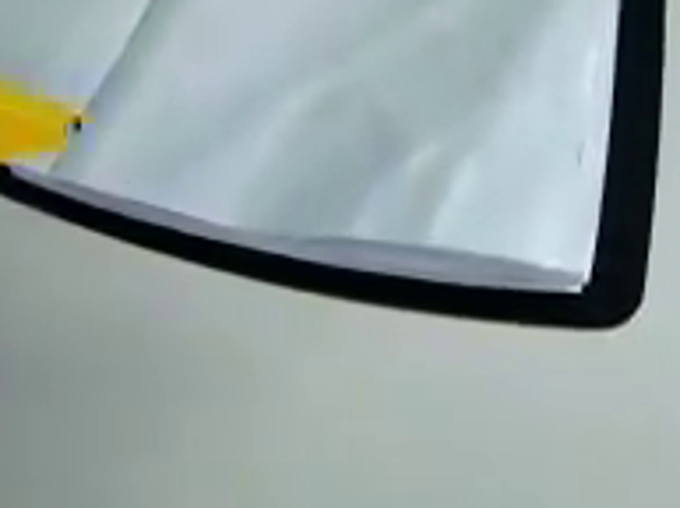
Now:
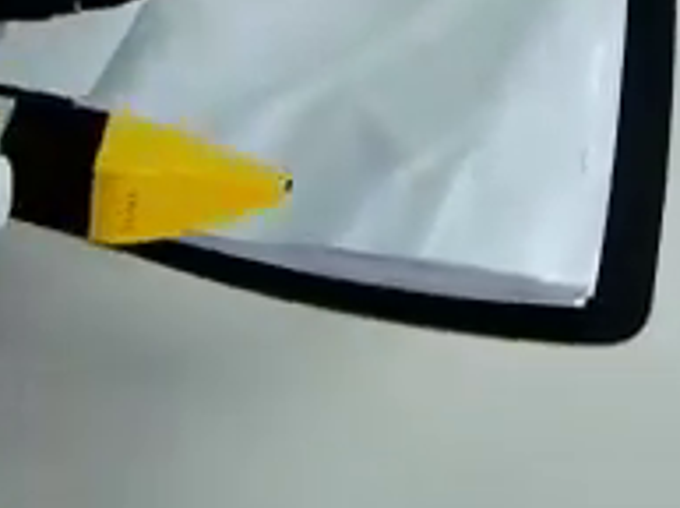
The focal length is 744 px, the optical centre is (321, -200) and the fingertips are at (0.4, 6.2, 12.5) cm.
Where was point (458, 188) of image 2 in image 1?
[461, 180]
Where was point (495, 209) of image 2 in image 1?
[496, 200]
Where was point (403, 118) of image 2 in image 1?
[406, 113]
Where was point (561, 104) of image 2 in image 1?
[558, 101]
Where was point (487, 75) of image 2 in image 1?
[488, 73]
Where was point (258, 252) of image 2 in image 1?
[263, 241]
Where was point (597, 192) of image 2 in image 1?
[591, 184]
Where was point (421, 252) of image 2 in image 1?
[425, 240]
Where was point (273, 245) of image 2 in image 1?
[278, 234]
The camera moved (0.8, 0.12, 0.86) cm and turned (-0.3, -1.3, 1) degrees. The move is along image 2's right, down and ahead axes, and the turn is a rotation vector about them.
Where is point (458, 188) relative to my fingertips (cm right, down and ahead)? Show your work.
In image 1: (461, 180)
Lens distortion: large, but it has little effect on this depth
Without the rotation = (461, 180) rotated by (0.3, 1.3, -1) degrees = (485, 174)
Parallax in x = 485 - 458 = 27 px
Pixels from centre = 485 - 321 = 164 px
Depth = (focal length * move right - pixels from centre * move ahead) / parallax = (744 * 0.8 - 164 * 0.86) / 27 = (595.2 - 141.04) / 27 = 454.16 / 27 = 16.8 cm
Right of the camera ~ 3.5 cm
Down from the camera ~ 9.8 cm
Offset = (right, down, depth) - fingertips = (3.5, 9.8, 16.8) - (0.4, 6.2, 12.5) = (3.1, 3.6, 4.3) cm
Between the fingers? no
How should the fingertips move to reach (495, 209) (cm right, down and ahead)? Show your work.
In image 1: (496, 200)
Lens distortion: too large to triangulate
Estimated depth ~ 16.0 cm
Right of the camera ~ 4.3 cm
Down from the camera ~ 10.1 cm
Offset = (right, down, depth) - fingertips = (4.3, 10.1, 16.0) - (0.4, 6.2, 12.5) = (3.9, 3.9, 3.5) cm
Between the fingers? no
